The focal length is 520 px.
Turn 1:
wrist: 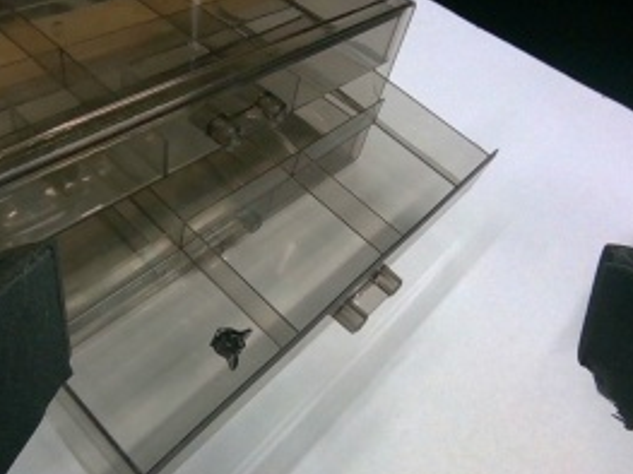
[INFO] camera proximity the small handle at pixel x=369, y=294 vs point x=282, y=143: The small handle at pixel x=369, y=294.
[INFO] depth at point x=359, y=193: 32 cm.
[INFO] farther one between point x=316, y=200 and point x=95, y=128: Point x=316, y=200.
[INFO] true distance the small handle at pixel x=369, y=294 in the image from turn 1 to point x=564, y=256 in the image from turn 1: 17 cm.
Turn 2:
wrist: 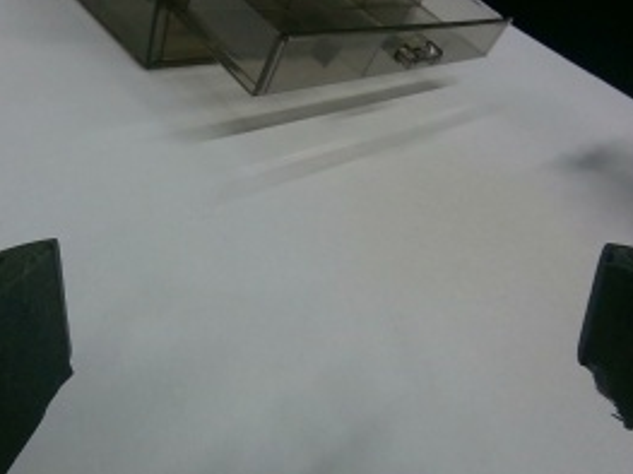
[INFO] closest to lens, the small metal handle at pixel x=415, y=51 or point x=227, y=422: Point x=227, y=422.
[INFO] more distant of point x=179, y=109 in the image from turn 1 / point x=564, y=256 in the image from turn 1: Point x=564, y=256 in the image from turn 1.
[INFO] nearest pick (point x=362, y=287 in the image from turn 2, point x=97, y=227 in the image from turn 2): Point x=97, y=227 in the image from turn 2.
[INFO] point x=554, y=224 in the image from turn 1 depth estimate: 34 cm.
